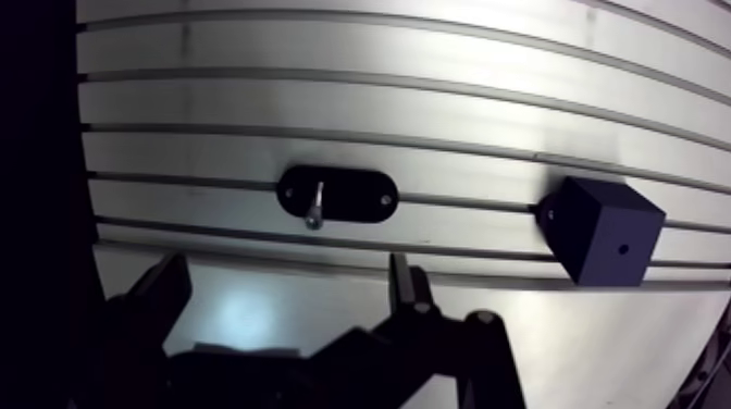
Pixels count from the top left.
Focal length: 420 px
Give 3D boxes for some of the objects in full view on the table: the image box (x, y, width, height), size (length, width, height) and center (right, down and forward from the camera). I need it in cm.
dark blue box: [538, 177, 128, 109], [9.5, 7.8, 6.7], [20.8, 1.9, 33.1] cm

